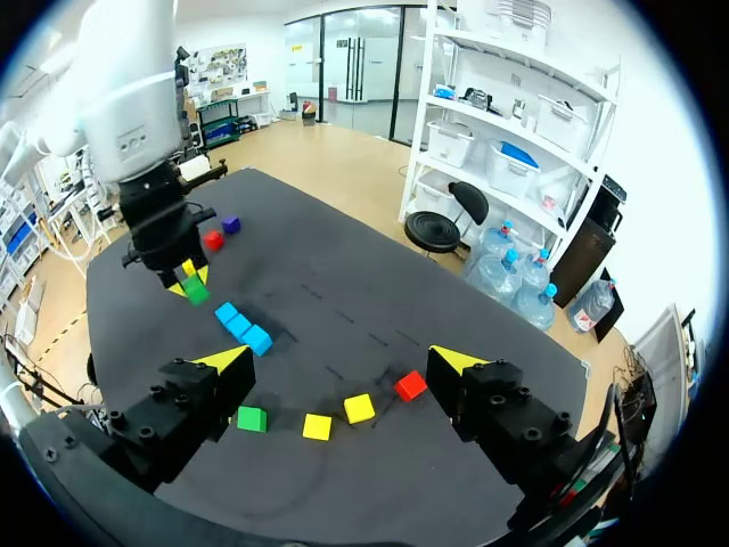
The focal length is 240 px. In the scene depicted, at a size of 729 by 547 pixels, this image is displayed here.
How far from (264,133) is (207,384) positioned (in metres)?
4.094

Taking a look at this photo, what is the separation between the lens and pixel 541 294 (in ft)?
2.768

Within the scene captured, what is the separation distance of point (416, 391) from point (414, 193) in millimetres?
1581

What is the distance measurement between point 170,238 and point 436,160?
1496 mm

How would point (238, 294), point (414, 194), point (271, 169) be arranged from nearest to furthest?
point (238, 294) < point (414, 194) < point (271, 169)

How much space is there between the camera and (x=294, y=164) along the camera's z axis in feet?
8.049

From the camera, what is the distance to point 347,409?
0.838 ft

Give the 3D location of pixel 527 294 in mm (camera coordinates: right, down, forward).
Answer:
(842, 137, 898)

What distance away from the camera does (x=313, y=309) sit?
39.0 centimetres

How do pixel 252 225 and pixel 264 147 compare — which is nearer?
pixel 252 225

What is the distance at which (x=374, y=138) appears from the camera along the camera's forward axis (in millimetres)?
3214

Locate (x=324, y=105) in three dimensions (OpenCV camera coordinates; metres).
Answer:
(-0.425, -2.768, 3.492)

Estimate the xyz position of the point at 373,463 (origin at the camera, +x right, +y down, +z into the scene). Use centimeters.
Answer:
(3.1, 25.1, 22.8)

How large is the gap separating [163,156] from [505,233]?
141.6 centimetres

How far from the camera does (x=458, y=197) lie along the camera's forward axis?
1161 millimetres

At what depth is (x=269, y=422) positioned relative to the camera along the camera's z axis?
25.8 centimetres

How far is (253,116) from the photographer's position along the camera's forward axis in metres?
3.332

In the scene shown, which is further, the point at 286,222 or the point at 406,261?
the point at 286,222

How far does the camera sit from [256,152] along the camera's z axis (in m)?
2.728

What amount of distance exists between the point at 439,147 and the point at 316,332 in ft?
4.515

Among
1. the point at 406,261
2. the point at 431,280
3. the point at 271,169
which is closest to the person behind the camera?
the point at 431,280

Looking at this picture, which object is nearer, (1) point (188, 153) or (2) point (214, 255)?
(2) point (214, 255)

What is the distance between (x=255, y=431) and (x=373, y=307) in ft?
0.884
